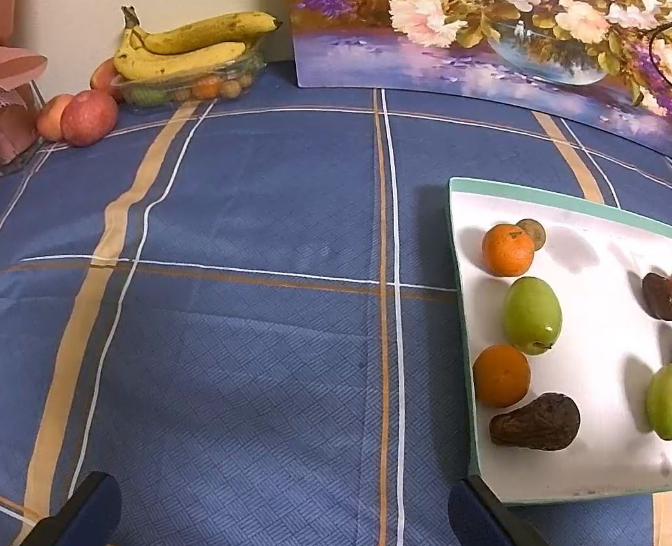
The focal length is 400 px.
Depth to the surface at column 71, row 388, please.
0.222 m
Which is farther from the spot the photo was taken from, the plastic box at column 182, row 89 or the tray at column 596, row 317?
the plastic box
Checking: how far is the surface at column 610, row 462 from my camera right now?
0.191 m
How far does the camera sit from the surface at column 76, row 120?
0.385 m
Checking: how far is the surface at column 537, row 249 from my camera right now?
0.283 m
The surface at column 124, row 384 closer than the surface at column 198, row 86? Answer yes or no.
yes
